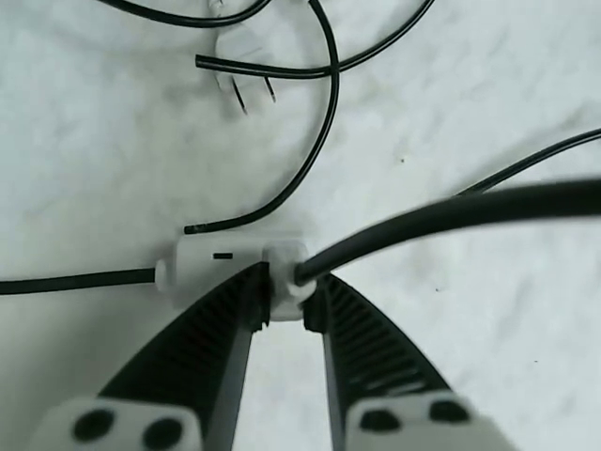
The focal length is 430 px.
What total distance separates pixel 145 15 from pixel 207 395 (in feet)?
0.472

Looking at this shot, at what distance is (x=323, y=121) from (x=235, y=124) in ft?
0.120

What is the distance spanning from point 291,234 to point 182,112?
6.7 cm

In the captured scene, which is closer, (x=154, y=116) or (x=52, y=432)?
(x=52, y=432)

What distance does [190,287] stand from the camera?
15.1cm

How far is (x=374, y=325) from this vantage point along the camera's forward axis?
10.7 centimetres

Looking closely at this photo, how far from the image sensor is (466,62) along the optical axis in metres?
0.183

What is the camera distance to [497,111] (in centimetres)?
18.0

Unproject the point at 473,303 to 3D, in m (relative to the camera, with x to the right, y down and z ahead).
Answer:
(0.071, 0.033, 0.170)

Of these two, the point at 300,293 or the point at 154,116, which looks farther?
the point at 154,116

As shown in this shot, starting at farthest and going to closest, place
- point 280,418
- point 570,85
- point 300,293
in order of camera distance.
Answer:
point 570,85
point 280,418
point 300,293

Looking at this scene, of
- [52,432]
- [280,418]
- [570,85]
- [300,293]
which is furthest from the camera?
[570,85]

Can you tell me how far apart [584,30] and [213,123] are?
167 mm

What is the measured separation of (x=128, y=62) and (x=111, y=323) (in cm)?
10.6

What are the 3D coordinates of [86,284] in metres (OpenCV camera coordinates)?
(-0.080, 0.024, 0.163)

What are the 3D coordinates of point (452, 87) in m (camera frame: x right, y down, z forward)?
(0.066, -0.056, 0.181)

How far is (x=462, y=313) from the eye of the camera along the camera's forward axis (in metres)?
0.169

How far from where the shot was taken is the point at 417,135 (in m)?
0.178

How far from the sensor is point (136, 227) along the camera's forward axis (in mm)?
169

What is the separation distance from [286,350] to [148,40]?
0.139m

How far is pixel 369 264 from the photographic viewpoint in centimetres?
17.1

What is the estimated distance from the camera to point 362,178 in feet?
0.574
